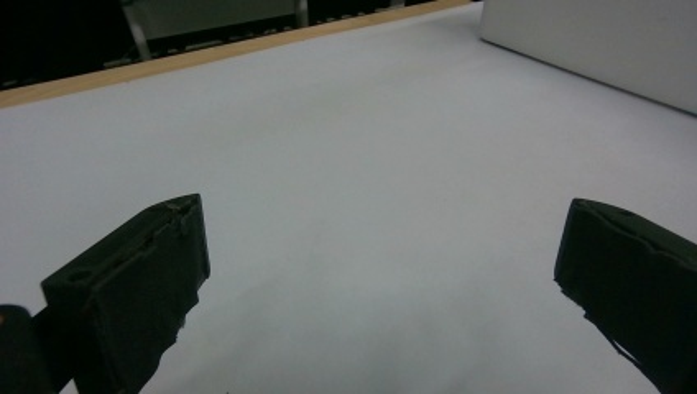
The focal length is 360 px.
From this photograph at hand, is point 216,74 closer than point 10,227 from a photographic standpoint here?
No

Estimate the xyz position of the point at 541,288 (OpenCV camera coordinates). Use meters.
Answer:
(0.100, 0.047, 0.183)

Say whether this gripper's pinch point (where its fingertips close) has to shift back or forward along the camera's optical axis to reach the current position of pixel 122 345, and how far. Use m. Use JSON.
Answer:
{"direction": "back", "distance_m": 0.052}

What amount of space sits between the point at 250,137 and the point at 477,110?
0.197 meters

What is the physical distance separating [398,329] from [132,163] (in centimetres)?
21.6

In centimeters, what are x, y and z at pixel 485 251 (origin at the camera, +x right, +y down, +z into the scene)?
(7.7, 3.1, 20.0)

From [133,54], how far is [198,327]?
1.693m

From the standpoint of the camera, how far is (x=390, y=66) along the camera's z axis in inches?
15.19

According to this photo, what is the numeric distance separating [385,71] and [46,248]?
31.8cm

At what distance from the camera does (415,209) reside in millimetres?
223

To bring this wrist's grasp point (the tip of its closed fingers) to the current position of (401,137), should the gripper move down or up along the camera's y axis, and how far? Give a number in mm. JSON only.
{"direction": "up", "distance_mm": 55}

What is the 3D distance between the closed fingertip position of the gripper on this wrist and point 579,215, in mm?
54

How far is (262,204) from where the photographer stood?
225mm

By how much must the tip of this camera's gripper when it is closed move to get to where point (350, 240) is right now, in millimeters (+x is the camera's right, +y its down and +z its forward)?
(-8, 17, 90)

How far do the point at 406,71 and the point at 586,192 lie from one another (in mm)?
214

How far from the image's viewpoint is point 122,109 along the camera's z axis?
309mm

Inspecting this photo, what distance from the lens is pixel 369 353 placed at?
15.6 centimetres

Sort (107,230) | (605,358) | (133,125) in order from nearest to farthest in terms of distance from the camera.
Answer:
(605,358) < (107,230) < (133,125)

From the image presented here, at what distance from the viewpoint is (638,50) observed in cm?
32.4

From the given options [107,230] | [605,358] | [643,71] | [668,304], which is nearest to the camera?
[668,304]

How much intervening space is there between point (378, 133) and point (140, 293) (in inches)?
9.41

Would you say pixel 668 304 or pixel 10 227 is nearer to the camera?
pixel 668 304

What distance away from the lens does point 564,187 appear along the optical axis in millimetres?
241

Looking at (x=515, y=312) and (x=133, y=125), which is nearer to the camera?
(x=515, y=312)

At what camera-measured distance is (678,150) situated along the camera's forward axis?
0.913 ft

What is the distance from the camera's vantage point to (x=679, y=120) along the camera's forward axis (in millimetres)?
312

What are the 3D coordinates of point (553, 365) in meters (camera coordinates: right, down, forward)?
(0.089, 0.073, 0.154)
